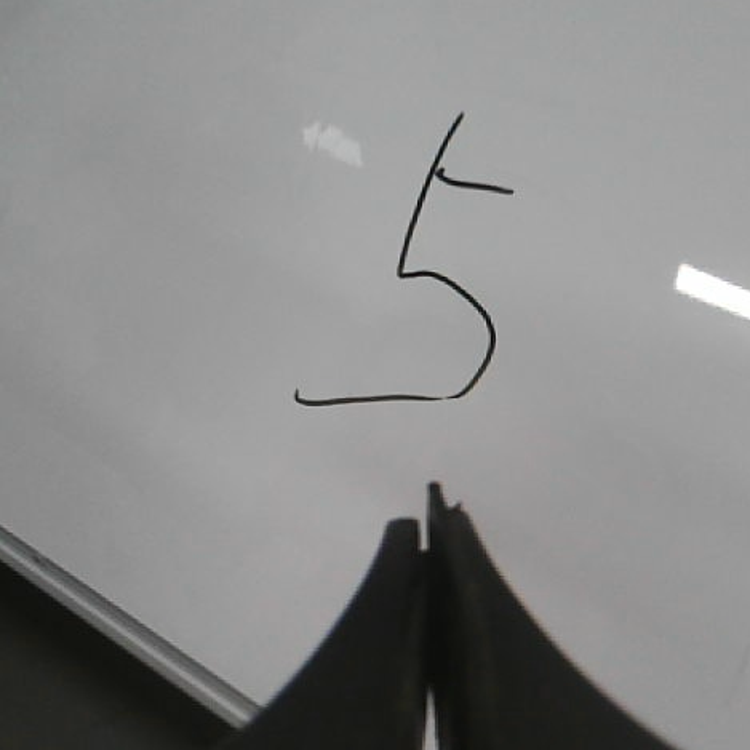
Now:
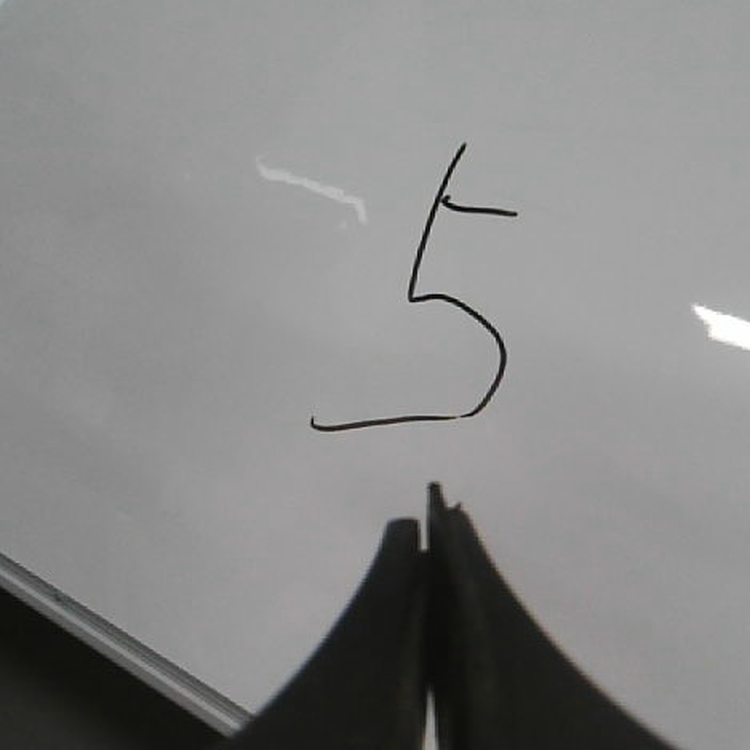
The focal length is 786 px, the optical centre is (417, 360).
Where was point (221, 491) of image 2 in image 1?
[204, 462]
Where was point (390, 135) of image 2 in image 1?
[384, 101]
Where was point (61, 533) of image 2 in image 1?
[42, 497]
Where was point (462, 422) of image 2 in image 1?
[449, 404]
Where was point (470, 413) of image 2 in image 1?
[457, 394]
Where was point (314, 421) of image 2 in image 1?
[298, 395]
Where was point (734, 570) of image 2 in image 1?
[716, 561]
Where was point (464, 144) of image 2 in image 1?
[461, 114]
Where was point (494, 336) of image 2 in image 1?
[483, 317]
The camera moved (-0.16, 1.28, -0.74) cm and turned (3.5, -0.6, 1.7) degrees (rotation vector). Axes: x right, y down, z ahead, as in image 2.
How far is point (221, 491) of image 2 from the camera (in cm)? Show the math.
Same point in image 1: (204, 462)
Lens distortion: small
Corrected for the turn = (204, 462) rotated by (-3.5, 0.6, -1.7) degrees = (215, 517)
Disparity in y = 517 - 491 = 26 px
Pixels from centre = 517 - 360 = 157 px
Depth = (focal length * move down - pixels from centre * move ahead) / disparity = (786 * 1.28 - 157 * (-0.74)) / 26 = (1006.08 - (-116.18)) / 26 = 1122.26 / 26 = 43.2 cm
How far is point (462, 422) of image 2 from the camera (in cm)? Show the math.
Same point in image 1: (449, 404)
Lens distortion: small
Corrected for the turn = (449, 404) rotated by (-3.5, 0.6, -1.7) degrees = (459, 451)
Disparity in y = 451 - 422 = 29 px
Pixels from centre = 451 - 360 = 91 px
Depth = (focal length * move down - pixels from centre * move ahead) / disparity = (786 * 1.28 - 91 * (-0.74)) / 29 = (1006.08 - (-67.34)) / 29 = 1073.42 / 29 = 37.0 cm
